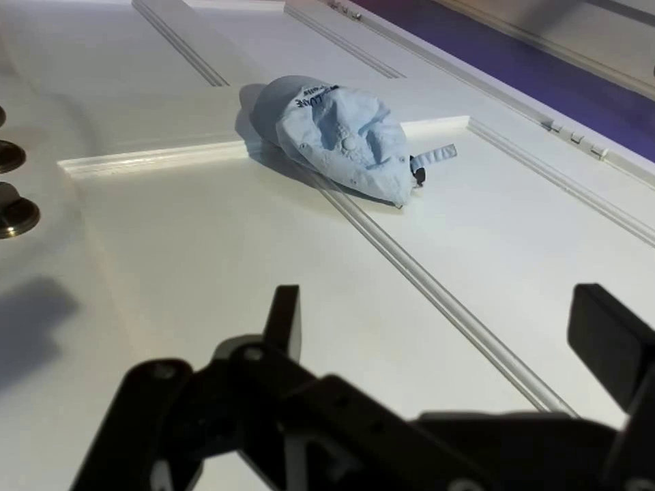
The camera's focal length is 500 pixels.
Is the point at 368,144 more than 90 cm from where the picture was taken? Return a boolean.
False
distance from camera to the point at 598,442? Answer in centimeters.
8.8 cm.
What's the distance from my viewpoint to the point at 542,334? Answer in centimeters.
46.5 cm.
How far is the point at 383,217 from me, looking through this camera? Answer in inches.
23.1 in.
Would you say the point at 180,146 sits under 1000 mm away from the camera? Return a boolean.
True
